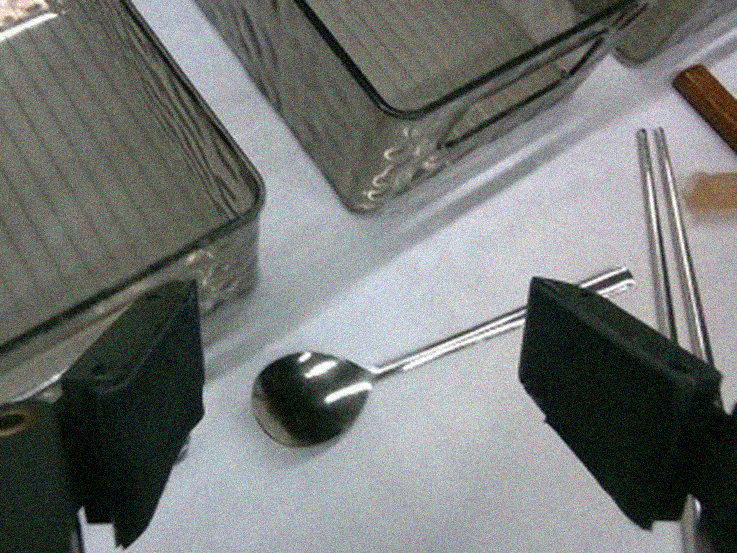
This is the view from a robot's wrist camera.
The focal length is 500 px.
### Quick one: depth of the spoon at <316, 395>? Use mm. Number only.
187

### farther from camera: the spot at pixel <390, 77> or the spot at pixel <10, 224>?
spot at pixel <390, 77>

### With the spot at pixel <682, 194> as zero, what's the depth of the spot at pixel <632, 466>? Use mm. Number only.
-194

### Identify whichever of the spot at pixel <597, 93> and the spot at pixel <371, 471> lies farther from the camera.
spot at pixel <597, 93>

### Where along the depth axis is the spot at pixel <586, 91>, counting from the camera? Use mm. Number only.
284

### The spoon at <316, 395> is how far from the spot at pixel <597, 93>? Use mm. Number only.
226

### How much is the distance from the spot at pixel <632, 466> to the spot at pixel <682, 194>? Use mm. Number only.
240

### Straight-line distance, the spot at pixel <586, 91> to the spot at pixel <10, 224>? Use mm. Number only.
294

